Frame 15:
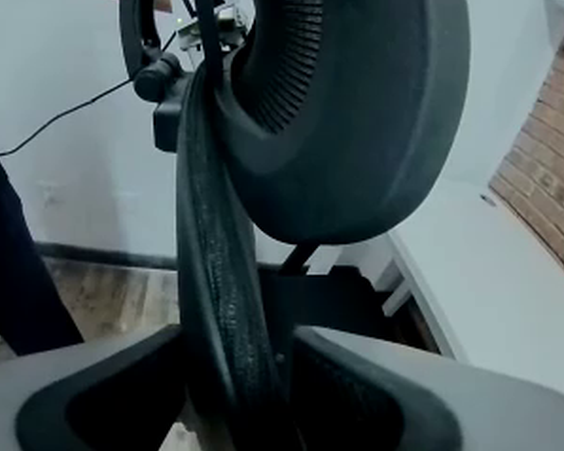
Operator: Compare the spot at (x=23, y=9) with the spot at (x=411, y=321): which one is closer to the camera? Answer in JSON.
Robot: {"answer": "spot at (x=23, y=9)"}
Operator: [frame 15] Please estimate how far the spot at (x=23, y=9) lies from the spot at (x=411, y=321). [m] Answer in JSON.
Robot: {"answer_m": 1.866}
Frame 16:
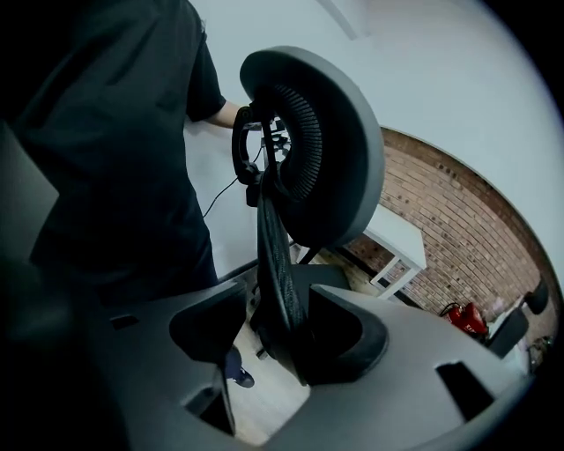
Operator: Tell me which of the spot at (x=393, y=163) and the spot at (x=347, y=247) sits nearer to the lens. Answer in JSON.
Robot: {"answer": "spot at (x=393, y=163)"}
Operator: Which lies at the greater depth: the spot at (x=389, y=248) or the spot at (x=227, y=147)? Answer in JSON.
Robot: {"answer": "spot at (x=389, y=248)"}
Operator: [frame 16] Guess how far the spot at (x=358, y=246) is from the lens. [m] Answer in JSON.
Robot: {"answer_m": 1.400}
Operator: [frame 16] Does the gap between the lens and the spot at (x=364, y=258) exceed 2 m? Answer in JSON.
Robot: {"answer": false}
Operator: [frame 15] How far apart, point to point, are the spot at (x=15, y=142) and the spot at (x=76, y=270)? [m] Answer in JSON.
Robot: {"answer_m": 0.603}
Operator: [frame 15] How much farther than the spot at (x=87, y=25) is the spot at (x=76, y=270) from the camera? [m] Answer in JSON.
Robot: {"answer_m": 0.521}
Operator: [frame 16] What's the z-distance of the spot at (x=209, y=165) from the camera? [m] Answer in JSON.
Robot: {"answer_m": 0.519}
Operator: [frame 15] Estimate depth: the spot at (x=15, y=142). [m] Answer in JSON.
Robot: {"answer_m": 0.691}
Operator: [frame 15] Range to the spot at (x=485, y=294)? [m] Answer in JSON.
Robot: {"answer_m": 0.525}
